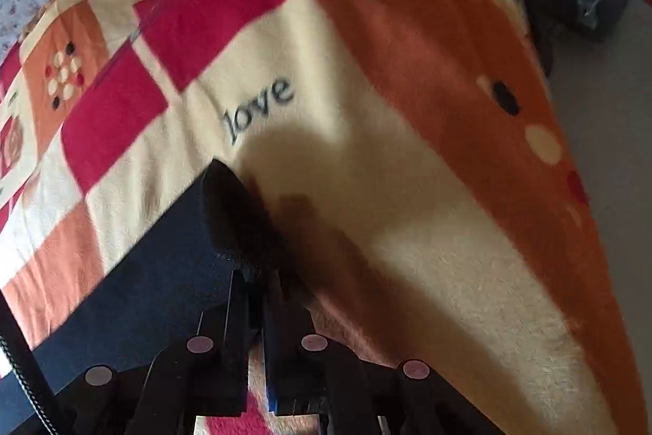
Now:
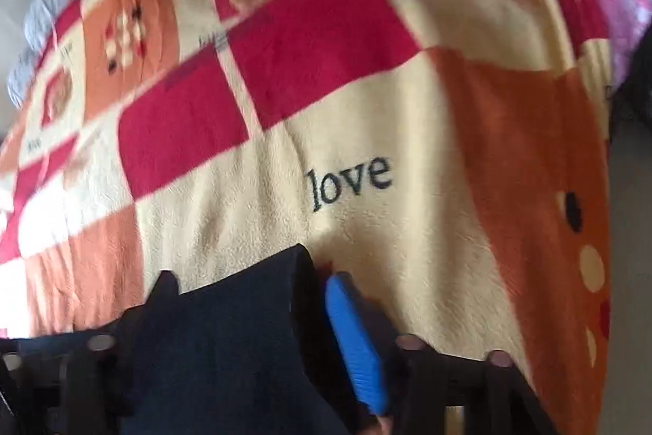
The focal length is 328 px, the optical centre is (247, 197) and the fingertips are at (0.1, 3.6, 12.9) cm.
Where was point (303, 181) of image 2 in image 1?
[221, 124]
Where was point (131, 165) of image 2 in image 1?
[76, 164]
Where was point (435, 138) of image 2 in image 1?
[322, 48]
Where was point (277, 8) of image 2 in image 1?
out of view
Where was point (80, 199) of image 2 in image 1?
[39, 212]
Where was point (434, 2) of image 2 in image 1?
out of view
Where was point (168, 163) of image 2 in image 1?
[107, 150]
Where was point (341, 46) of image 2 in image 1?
[232, 4]
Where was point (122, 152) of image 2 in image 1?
[68, 155]
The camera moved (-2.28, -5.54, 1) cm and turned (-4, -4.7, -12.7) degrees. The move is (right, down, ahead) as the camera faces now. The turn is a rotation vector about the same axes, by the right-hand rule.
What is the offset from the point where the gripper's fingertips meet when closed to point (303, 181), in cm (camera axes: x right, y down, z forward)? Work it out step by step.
Match in image 1: (221, 124)
Lens distortion: small
Without the rotation = (221, 124) rotated by (4, 4.7, 12.7) degrees = (267, 99)
Disparity in y = 99 - 181 = -82 px
Pixels from centre = 99 - 197 = -98 px
Depth = (focal length · move down - pixels from centre · move ahead) / disparity = (328 · (-5.54) - (-98) · 1) / (-82) = (-1817.12 - (-98)) / (-82) = -1719.12 / (-82) = 21.0 cm
Right of the camera = (x - centre x) · depth / focal length = (303 - 247) · 21.0 / 328 = 3.6 cm
Down from the camera = (y - centre y) · depth / focal length = (181 - 197) · 21.0 / 328 = -1.0 cm
Offset = (right, down, depth) - fingertips = (3.6, -1.0, 21.0) - (0.1, 3.6, 12.9) = (3.5, -4.6, 8.1) cm
Would the fingertips close on that exact spot? no
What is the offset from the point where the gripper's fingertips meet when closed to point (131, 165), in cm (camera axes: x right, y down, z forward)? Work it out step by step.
Match in image 1: (76, 164)
Lens distortion: too large to triangulate
Estimated depth ≈ 28.1 cm
Right of the camera ≈ -10.4 cm
Down from the camera ≈ -2.8 cm
Offset = (right, down, depth) - fingertips = (-10.4, -2.8, 28.1) - (0.1, 3.6, 12.9) = (-10.5, -6.4, 15.2) cm
Would the fingertips close on that exact spot? no
